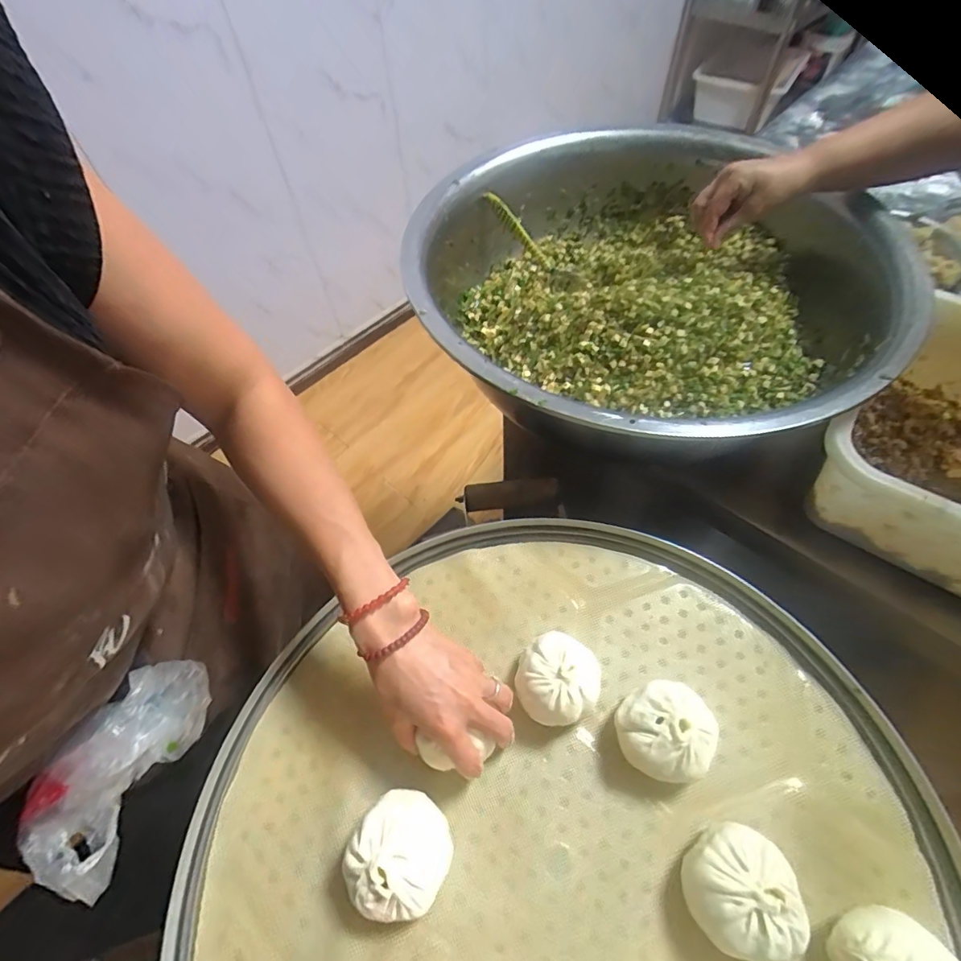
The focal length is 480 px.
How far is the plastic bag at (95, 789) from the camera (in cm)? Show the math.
Edge pixels: (184, 659), (42, 887)
Real size ≈ 18.3 cm
Apparent size = √((184 - 42)² + (887 - 659)²) = 269 px
Depth = focal length × real size / apparent size = 480 × 18.3 / 269 = 32.7 cm
